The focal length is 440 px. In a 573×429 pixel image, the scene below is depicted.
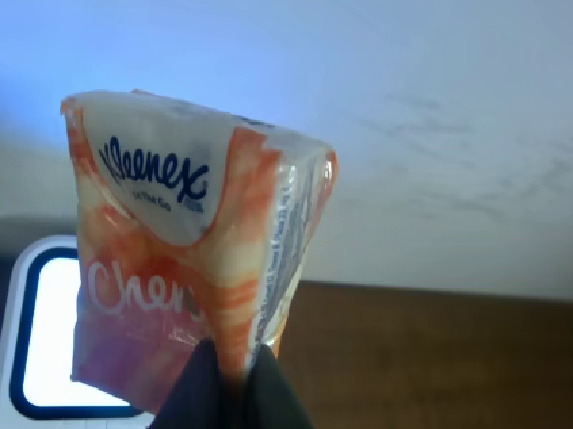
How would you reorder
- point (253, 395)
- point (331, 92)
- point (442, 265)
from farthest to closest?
point (442, 265), point (331, 92), point (253, 395)

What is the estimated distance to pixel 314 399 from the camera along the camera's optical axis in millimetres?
352

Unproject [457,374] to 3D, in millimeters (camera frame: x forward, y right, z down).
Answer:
(440, 159, 151)

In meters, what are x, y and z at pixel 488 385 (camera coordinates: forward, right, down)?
(0.452, 0.192, 0.164)

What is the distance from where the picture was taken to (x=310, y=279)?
0.420 m

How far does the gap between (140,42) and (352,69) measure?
0.110 metres

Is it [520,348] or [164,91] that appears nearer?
[164,91]

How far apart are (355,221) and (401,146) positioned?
0.262 feet

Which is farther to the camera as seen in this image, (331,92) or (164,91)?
(331,92)

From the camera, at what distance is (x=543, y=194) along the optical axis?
1.228 ft

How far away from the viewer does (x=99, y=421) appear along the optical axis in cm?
21.1

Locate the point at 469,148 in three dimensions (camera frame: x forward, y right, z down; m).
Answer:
(0.308, 0.120, -0.044)

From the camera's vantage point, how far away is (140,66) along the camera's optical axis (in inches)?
8.05

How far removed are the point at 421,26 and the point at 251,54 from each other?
8.5cm

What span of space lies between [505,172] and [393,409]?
0.690 ft

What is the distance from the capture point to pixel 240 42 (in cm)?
20.7

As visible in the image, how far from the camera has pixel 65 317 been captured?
0.719 feet

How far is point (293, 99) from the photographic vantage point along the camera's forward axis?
242 millimetres

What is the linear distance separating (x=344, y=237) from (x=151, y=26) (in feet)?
0.768

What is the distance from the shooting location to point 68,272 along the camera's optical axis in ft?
0.737

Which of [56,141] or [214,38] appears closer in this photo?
[214,38]

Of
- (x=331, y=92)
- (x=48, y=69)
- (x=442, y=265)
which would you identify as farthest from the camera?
(x=442, y=265)

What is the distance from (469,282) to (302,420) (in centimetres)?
47.2
